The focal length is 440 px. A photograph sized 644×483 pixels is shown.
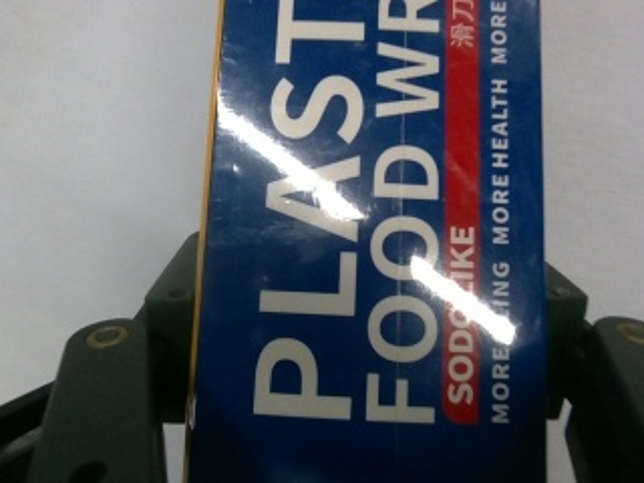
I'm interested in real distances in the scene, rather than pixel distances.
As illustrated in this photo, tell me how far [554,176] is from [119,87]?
0.134 metres

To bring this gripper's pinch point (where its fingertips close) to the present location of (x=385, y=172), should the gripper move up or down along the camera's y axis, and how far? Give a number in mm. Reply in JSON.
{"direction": "up", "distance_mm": 18}

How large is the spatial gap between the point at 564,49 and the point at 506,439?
0.396 ft

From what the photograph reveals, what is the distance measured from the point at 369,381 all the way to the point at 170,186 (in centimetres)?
8.6

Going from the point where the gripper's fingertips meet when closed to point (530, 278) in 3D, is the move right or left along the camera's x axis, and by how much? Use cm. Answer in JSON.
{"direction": "right", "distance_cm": 2.5}

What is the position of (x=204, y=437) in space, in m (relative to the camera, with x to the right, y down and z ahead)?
(-0.019, 0.031, 0.070)

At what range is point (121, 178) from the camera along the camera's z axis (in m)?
0.128

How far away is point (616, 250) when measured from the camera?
0.433 ft

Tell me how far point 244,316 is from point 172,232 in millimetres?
63

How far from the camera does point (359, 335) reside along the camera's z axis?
0.070m

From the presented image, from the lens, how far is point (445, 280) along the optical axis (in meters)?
0.071

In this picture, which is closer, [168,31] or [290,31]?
[290,31]

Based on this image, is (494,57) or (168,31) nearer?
(494,57)

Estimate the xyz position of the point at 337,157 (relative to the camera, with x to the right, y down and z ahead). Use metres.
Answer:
(0.003, -0.014, 0.075)

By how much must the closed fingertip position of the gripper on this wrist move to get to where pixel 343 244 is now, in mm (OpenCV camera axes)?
(-5, -6, -39)

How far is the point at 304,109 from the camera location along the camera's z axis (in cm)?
7.6

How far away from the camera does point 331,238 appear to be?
0.240 feet

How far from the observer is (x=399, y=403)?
6.8 centimetres

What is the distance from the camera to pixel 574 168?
0.435 feet

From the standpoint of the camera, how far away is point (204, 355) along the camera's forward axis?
7.1 cm

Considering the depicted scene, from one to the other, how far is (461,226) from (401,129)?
1.9 centimetres

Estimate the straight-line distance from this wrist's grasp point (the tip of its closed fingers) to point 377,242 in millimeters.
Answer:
40

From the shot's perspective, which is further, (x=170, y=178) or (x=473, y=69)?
(x=170, y=178)

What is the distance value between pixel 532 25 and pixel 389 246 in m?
0.047

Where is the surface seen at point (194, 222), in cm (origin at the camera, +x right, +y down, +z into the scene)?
(-3.7, -0.6, 12.6)
